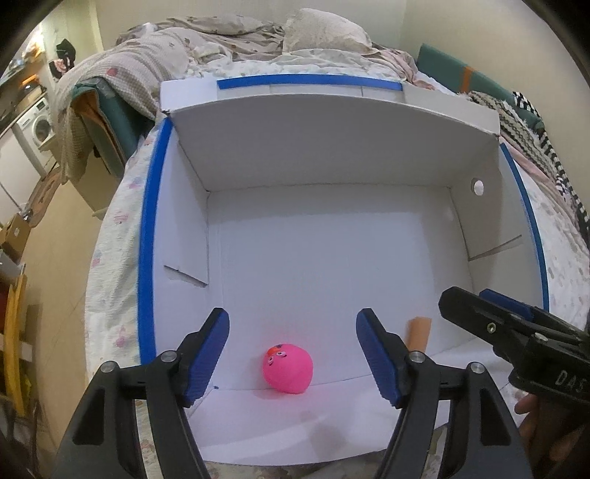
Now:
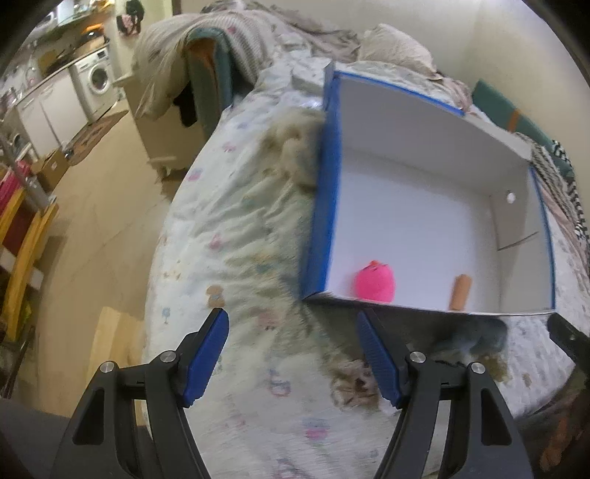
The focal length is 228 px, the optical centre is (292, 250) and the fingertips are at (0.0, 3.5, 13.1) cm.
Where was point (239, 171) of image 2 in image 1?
[128, 249]
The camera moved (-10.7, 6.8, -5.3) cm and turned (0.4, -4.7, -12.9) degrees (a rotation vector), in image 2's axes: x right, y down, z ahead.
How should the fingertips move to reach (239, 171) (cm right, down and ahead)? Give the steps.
Match in image 1: (128, 249)
Lens distortion: too large to triangulate
Depth by eye ≈ 30.9 cm
Right of the camera ≈ -7.7 cm
Down from the camera ≈ -11.4 cm
Offset = (right, down, depth) − fingertips = (-7.7, -11.4, 30.9) − (0.0, 3.5, 13.1) = (-7.7, -14.9, 17.8) cm
Between the fingers? no
